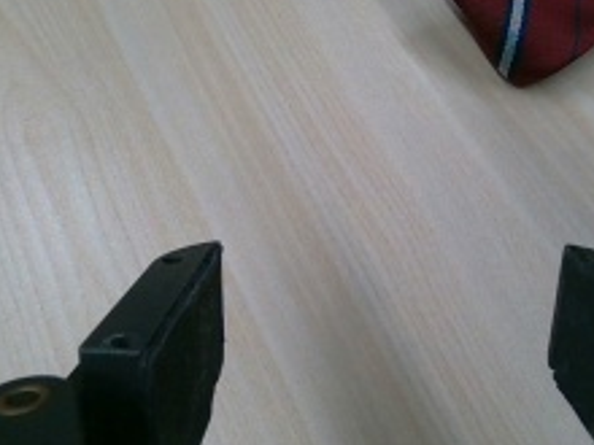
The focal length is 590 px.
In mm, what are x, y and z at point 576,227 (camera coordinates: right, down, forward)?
(82, 2, 168)

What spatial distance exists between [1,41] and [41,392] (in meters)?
0.173

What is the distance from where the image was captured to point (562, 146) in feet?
0.577

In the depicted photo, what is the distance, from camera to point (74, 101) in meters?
0.195

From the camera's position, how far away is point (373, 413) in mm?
158

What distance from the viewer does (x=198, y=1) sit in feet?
0.664

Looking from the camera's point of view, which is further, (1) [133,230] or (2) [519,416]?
(1) [133,230]

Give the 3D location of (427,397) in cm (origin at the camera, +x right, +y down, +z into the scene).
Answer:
(3.6, 4.8, 15.8)

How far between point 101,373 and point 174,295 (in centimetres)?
1.7

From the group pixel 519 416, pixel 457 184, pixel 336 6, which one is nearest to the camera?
pixel 519 416

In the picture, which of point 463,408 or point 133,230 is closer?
point 463,408

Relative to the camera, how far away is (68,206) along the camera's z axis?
0.185 metres

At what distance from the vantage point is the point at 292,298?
0.170 metres

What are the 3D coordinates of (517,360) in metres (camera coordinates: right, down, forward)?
(0.061, 0.038, 0.159)

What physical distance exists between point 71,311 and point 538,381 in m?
0.135

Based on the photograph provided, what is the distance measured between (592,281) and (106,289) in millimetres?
134

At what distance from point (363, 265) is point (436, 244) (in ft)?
0.074

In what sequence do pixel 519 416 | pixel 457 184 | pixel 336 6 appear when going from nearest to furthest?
1. pixel 519 416
2. pixel 457 184
3. pixel 336 6

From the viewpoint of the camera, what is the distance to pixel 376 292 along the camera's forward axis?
6.62 inches

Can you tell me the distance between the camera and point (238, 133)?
0.186 metres

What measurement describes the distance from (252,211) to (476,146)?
0.071 m

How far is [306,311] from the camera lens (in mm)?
168
